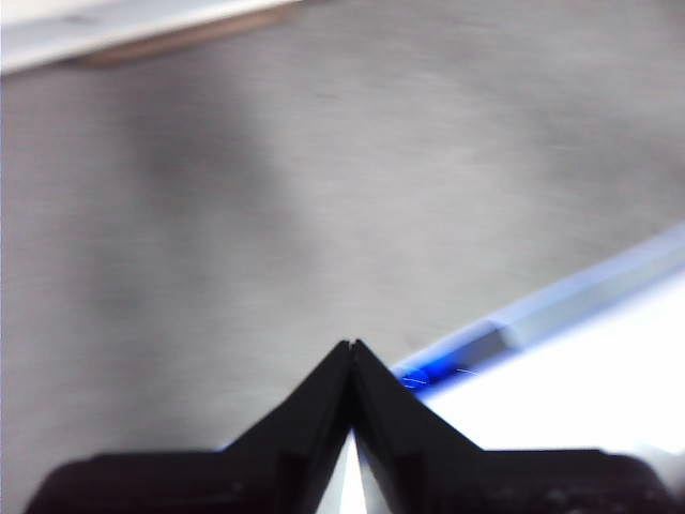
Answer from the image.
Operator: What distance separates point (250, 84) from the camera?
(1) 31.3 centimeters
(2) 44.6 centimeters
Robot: (1) 31.3 centimeters
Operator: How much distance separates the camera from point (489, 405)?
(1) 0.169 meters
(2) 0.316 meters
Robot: (2) 0.316 meters
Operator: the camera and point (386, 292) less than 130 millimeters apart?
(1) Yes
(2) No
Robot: (2) No
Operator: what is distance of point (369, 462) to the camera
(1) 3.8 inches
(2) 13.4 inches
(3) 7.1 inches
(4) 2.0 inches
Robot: (1) 3.8 inches
